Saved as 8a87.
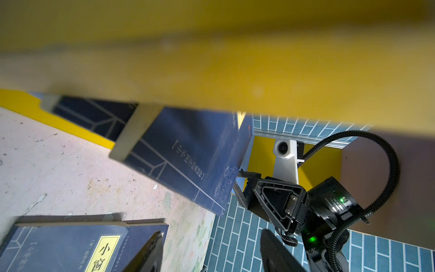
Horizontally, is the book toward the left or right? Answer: left
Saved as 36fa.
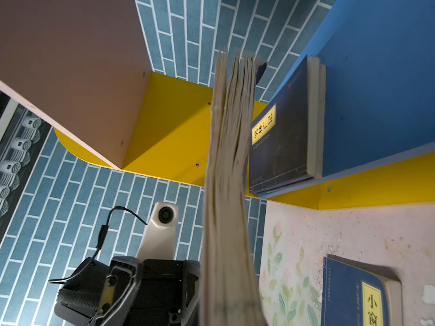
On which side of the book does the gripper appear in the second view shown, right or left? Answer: left
